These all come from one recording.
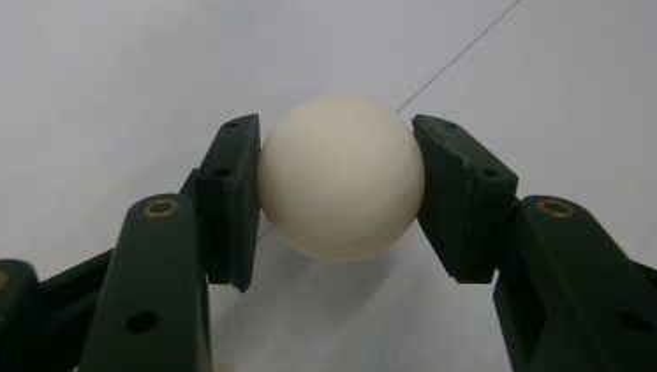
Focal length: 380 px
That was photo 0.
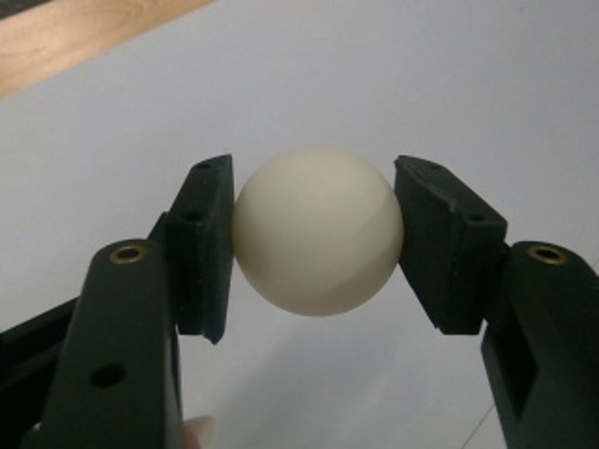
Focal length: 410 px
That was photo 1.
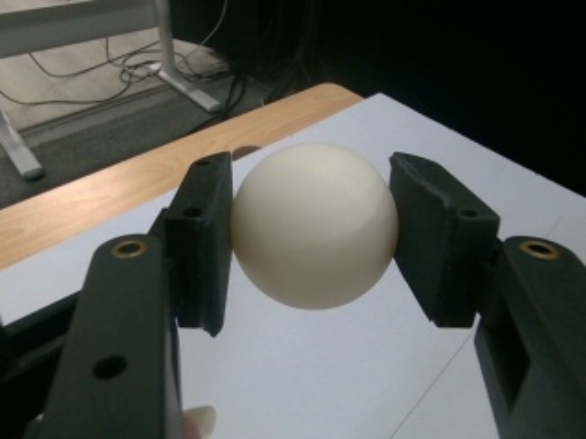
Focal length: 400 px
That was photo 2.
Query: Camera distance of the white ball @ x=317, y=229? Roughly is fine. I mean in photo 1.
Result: 10 centimeters
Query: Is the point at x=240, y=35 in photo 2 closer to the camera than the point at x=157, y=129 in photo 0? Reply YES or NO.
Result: NO
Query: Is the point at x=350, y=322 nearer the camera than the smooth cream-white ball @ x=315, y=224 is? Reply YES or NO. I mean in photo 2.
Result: NO
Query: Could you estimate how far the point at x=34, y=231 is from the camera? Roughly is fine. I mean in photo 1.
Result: 20 centimeters
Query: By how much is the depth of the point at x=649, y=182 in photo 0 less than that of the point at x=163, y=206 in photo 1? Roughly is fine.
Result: 7 centimeters
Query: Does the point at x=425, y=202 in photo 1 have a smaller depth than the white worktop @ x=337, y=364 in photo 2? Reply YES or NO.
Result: YES
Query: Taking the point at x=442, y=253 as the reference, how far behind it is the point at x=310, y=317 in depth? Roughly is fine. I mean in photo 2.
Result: 24 centimeters
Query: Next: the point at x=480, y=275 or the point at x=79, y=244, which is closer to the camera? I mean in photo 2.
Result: the point at x=480, y=275
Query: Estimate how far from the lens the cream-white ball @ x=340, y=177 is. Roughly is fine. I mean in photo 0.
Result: 7 centimeters
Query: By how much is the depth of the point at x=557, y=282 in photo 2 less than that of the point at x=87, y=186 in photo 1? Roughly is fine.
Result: 15 centimeters
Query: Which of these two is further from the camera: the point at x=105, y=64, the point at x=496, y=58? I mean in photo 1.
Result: the point at x=496, y=58
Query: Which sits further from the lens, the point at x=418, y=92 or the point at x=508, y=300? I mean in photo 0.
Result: the point at x=418, y=92
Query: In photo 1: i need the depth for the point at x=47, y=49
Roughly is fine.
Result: 29 centimeters
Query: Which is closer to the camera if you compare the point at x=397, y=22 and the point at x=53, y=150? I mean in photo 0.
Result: the point at x=53, y=150
